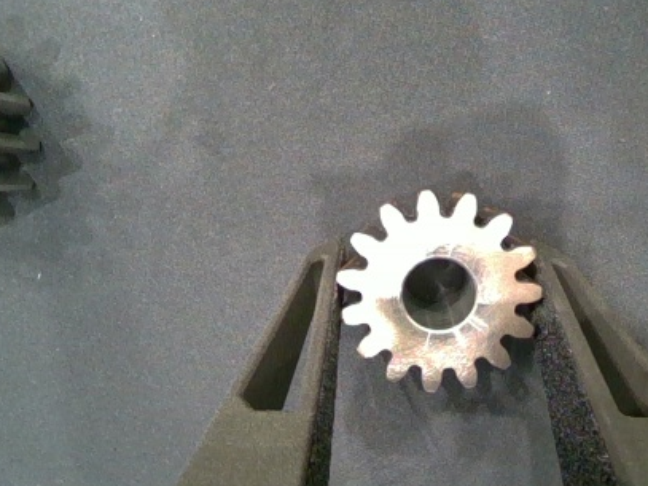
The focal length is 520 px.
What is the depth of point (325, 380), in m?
0.09
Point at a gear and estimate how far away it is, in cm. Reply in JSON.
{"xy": [445, 292], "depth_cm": 12.0}
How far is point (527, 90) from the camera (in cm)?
11.9
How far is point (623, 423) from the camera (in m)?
0.07
